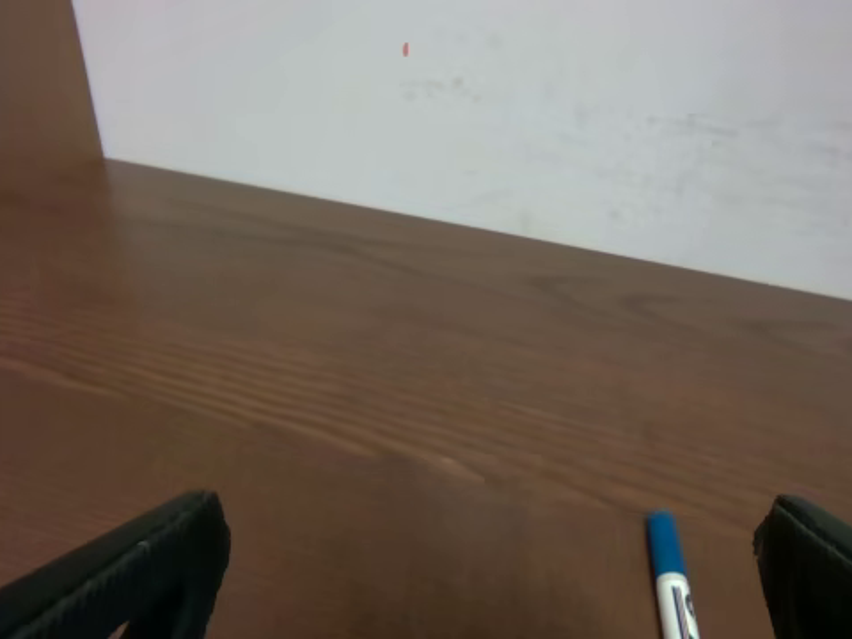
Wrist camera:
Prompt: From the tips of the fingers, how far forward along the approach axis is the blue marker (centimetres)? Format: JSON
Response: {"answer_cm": 11.3}

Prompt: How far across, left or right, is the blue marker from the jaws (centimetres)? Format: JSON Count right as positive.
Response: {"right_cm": 8.5}

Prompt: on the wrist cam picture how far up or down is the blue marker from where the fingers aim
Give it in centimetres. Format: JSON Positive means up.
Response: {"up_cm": -15.4}

